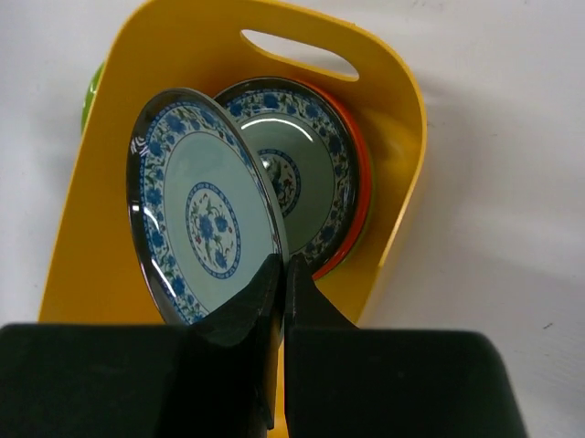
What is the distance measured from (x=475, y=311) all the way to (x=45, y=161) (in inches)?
19.97

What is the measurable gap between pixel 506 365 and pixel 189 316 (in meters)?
0.20

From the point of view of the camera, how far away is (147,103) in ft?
0.60

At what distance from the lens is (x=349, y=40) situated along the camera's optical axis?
16.6 cm

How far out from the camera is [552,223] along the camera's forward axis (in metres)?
0.22

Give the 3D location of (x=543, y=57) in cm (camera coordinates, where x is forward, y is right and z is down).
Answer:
(21.9, 15.0, -9.8)

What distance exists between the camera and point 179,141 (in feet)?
0.59

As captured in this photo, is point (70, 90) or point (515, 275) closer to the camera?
point (515, 275)

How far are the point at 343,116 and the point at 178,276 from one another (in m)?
0.14

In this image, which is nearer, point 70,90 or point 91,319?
point 91,319

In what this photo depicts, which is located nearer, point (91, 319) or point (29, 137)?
point (91, 319)

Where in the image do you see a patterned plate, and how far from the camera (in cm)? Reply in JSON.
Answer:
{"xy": [306, 173], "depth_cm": 24.6}

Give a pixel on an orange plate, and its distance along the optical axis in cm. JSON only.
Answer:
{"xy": [361, 182], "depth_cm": 22.5}

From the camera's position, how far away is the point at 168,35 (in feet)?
0.74

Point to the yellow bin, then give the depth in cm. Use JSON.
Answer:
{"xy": [183, 46], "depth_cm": 23.7}

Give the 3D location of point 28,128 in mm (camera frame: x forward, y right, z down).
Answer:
(466, -357, -116)

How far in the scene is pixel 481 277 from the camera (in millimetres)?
236

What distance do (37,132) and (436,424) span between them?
1.862 ft

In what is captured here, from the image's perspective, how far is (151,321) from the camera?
310 mm

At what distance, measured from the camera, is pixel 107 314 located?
11.39 inches
